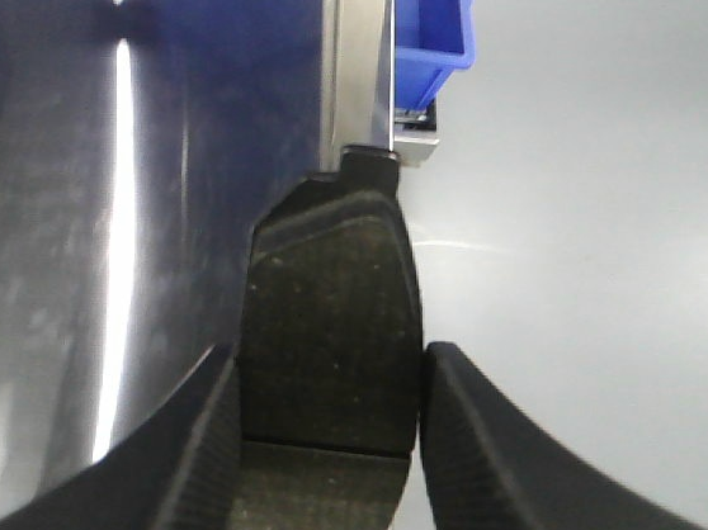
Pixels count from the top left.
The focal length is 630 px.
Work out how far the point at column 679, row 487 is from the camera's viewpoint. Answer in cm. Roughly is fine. ~113 cm.
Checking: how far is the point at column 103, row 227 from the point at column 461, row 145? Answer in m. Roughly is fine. ~1.06 m.
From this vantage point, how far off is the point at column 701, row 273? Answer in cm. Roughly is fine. ~129 cm.
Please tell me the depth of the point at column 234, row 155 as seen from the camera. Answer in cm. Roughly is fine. ~38 cm.
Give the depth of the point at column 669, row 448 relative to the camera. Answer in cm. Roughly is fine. ~113 cm.
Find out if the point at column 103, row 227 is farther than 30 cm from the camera Yes.
